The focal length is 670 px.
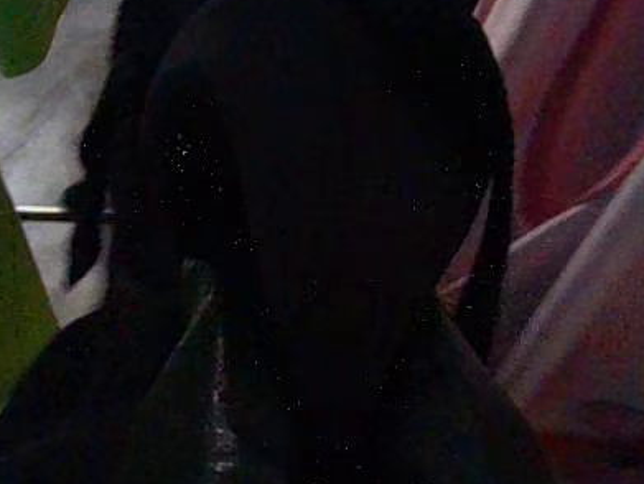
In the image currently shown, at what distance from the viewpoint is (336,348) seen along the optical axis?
0.063 meters

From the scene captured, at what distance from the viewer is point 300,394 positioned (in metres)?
0.061

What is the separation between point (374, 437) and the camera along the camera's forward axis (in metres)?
0.062

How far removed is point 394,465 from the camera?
60 mm

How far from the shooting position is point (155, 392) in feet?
0.198

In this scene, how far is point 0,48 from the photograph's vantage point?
16.22 inches

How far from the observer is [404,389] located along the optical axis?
0.205ft

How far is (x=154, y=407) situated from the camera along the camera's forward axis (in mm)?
59

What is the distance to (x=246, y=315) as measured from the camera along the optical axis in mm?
61

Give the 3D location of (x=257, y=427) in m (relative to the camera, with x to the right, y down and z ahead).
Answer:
(-0.006, 0.016, 0.057)

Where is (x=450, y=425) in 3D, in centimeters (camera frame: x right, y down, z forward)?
(1.1, 1.6, 6.0)

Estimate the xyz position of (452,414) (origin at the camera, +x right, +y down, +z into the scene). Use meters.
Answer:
(0.011, 0.015, 0.061)
